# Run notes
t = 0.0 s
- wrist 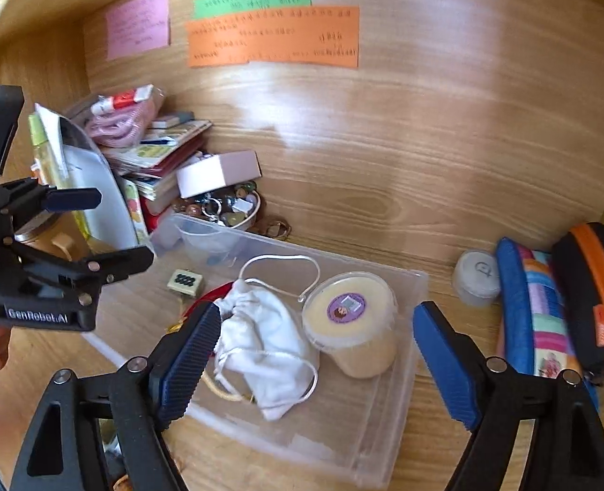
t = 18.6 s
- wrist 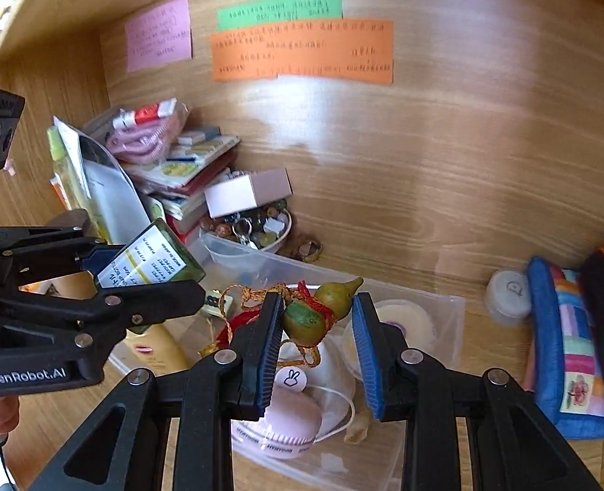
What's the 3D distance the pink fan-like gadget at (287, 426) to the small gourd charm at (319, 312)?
8.7 cm.
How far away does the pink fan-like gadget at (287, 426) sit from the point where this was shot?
14.6 cm.
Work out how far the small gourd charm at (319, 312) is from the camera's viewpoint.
11.4 cm.
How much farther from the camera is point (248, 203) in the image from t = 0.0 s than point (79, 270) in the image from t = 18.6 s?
18.9 cm.
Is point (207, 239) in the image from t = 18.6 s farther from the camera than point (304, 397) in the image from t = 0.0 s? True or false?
True.
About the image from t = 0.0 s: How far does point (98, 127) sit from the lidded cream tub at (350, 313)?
36.2 cm.
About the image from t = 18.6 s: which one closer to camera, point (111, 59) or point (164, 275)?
Point (164, 275).
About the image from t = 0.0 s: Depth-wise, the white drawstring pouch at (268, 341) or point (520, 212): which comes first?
The white drawstring pouch at (268, 341).
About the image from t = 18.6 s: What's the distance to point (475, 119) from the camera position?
21.0 cm.
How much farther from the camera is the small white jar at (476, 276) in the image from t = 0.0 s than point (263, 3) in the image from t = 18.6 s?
6.1 cm.
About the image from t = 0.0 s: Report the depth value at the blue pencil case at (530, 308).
19.1 cm.
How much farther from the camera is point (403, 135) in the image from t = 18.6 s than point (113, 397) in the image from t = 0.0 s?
19.6 cm.
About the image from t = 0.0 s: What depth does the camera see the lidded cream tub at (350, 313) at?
19.6 cm.
